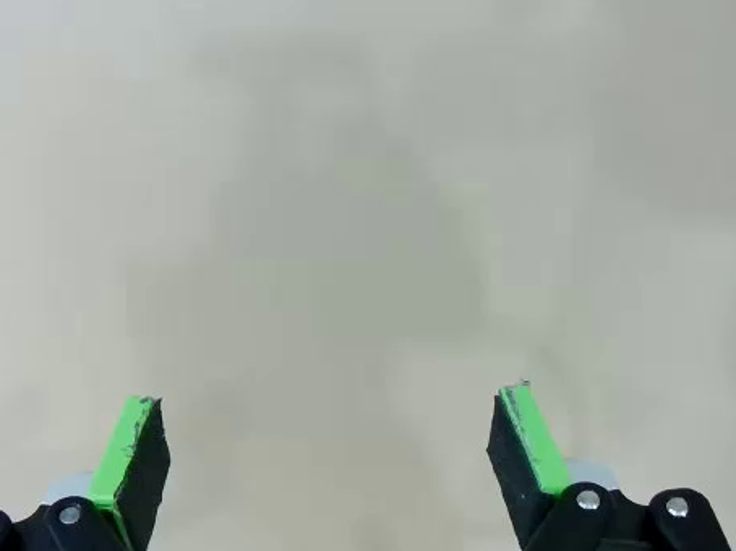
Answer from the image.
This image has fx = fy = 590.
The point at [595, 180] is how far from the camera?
~25 centimetres
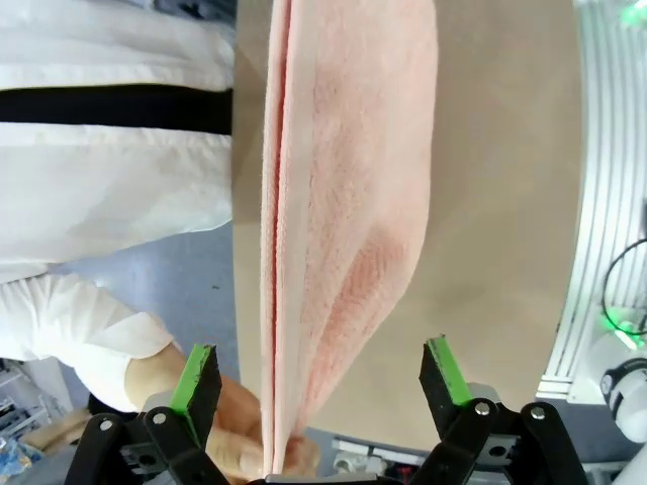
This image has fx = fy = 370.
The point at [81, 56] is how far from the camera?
~35 centimetres
